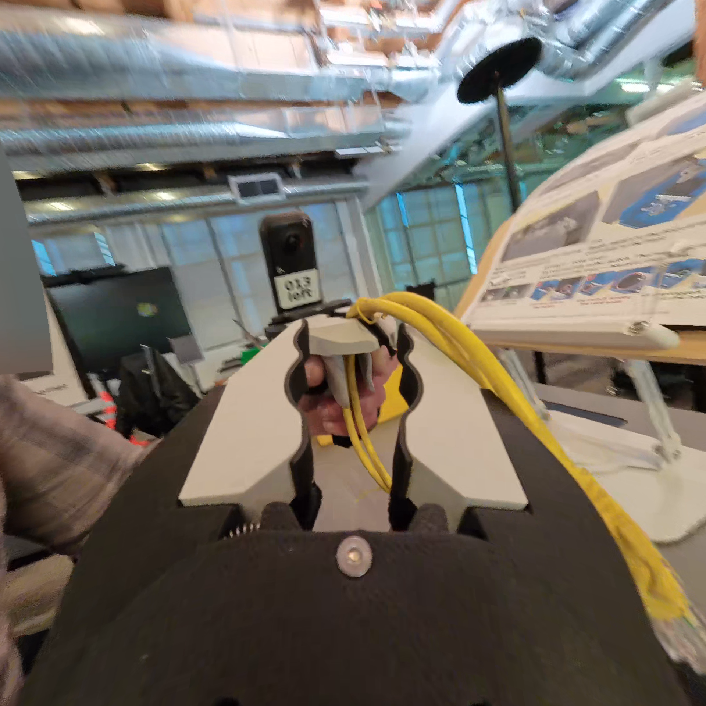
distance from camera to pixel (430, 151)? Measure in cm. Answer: Maybe 352.0 centimetres.
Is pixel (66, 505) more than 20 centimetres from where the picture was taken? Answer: yes
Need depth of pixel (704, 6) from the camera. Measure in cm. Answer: Pixel (704, 6) sits about 154.4 centimetres away.
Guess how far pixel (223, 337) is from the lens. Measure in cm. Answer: Roughly 493.1 centimetres from the viewpoint.
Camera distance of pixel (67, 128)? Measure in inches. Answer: It's 94.4 inches away.
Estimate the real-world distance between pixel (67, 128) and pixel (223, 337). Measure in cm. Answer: Estimated: 297.5 centimetres.
